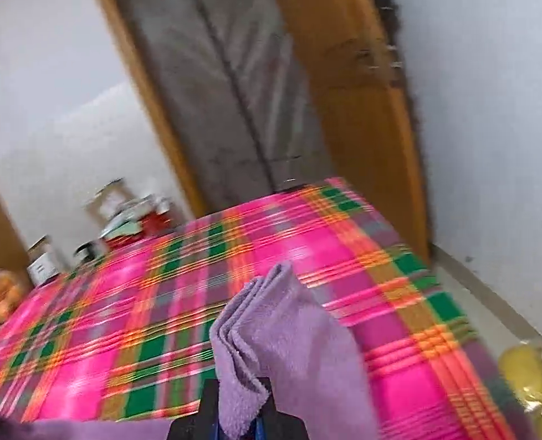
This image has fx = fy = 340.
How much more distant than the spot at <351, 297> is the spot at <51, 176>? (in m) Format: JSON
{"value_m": 1.21}
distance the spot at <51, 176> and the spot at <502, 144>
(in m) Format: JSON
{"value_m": 1.93}
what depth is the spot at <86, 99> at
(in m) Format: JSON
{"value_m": 1.45}
